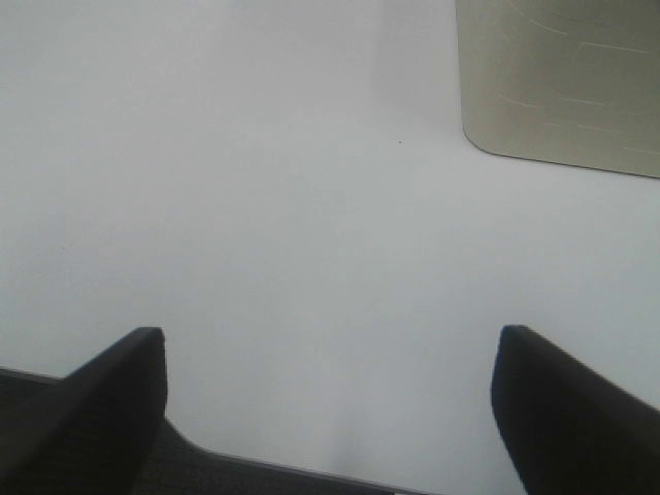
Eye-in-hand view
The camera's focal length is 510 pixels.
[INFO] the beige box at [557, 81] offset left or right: Right by 16 cm
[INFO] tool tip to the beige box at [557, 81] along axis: 26 cm
